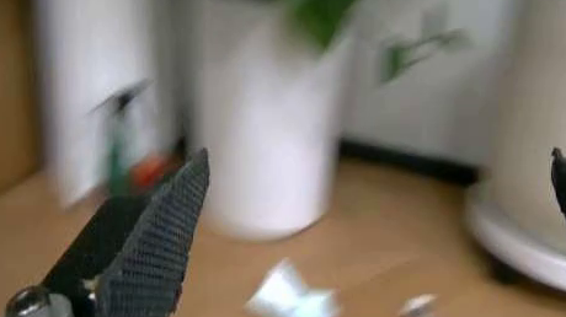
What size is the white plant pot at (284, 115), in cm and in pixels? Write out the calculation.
Actual size ≈ 34.0 cm
Edge pixels: (194, 112), (337, 118)
Size in the image = √((337 - 194)² + (118 - 112)²) = 143 px
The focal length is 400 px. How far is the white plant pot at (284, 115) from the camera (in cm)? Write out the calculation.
Distance from the camera = focal length · actual size / size in the image = 400 · 34.0 / 143 = 95.1 cm
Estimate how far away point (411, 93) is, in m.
1.343
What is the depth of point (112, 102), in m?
0.912
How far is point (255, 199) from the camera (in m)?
0.916
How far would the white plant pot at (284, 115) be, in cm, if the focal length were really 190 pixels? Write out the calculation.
Distance from the camera = focal length · actual size / size in the image = 190 · 34.0 / 143 = 45.2 cm
